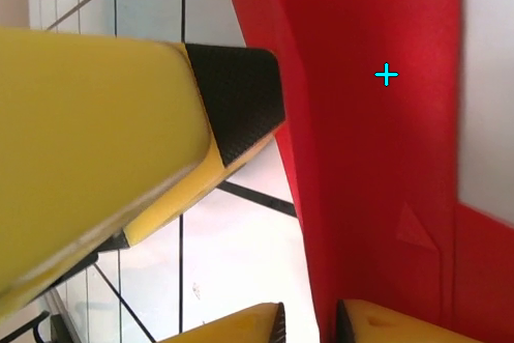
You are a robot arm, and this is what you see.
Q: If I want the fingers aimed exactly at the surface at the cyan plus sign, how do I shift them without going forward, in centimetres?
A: right by 1.6 cm, up by 5.2 cm
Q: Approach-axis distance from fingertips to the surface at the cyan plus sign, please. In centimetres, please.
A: 2.0 cm
